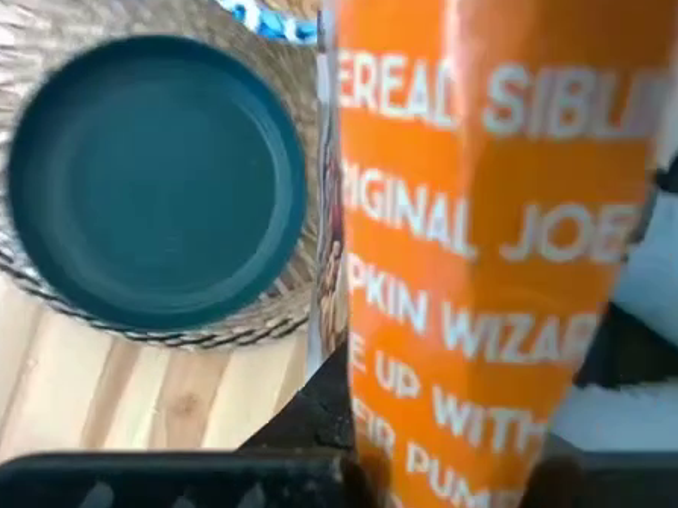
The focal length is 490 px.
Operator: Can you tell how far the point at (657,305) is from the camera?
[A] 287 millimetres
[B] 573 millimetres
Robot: B
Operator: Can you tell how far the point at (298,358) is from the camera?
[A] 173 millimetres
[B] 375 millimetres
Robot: B
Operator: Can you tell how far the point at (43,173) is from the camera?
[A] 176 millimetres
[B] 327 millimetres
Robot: B
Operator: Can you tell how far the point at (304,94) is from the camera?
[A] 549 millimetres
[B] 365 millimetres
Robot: B
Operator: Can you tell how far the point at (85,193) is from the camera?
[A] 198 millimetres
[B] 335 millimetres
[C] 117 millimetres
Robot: B
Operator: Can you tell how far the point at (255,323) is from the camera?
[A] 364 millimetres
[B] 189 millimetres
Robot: A
